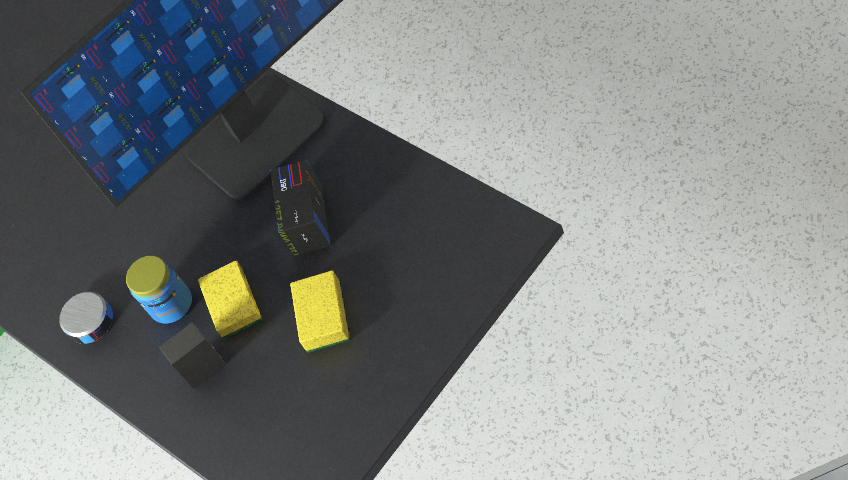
Question: How far away from the viewer does point (335, 341) sit?
Answer: 2.49 metres

Question: How far away from the viewer does the sponge at (320, 311) sit?
Answer: 2.49 metres

Question: How far away from the viewer does point (109, 469) sit?
Answer: 3.54 metres

Question: How far away from the viewer does point (353, 428) sit?
Answer: 2.42 metres

